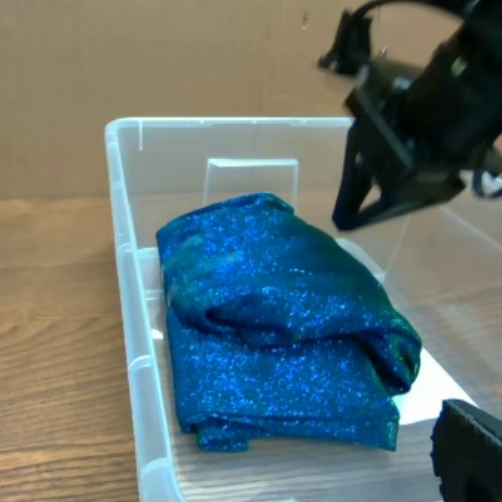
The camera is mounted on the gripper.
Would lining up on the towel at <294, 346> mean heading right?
yes
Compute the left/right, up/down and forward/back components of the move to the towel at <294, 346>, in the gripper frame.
2.3 in right / 4.4 in down / 6.6 in forward
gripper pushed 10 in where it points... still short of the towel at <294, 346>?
no
